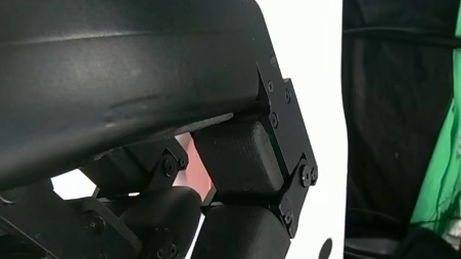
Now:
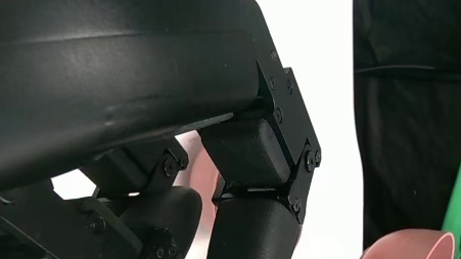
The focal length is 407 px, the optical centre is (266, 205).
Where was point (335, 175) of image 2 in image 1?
[321, 143]
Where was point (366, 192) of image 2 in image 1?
[349, 154]
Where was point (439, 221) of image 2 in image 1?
[418, 182]
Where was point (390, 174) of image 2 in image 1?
[373, 136]
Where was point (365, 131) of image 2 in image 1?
[350, 93]
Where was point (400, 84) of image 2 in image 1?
[386, 46]
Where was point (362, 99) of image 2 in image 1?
[347, 60]
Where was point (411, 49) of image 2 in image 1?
[398, 11]
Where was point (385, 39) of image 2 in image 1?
out of view
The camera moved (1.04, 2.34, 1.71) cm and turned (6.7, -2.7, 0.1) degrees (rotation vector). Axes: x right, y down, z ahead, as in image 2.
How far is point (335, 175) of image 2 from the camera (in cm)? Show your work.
Match in image 1: (321, 143)
Lens distortion: small
With the camera's turn undone = (321, 143) rotated by (-6.7, 2.7, -0.1) degrees = (340, 191)
Disparity in y = 191 − 175 = 16 px
Pixels from centre = 191 − 205 = -14 px
Depth = (focal length × move down − pixels from centre × move ahead) ÷ disparity = (407 × 2.34 − (-14) × 1.71) ÷ 16 = (952.38 − (-23.94)) ÷ 16 = 976.32 ÷ 16 = 61.0 cm
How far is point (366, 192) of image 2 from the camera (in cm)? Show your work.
Match in image 1: (349, 154)
Lens distortion: small
With the camera's turn undone = (349, 154) rotated by (-6.7, 2.7, -0.1) degrees = (368, 201)
Disparity in y = 201 − 192 = 9 px, too small to triangulate
Estimated depth ≈ 109.5 cm
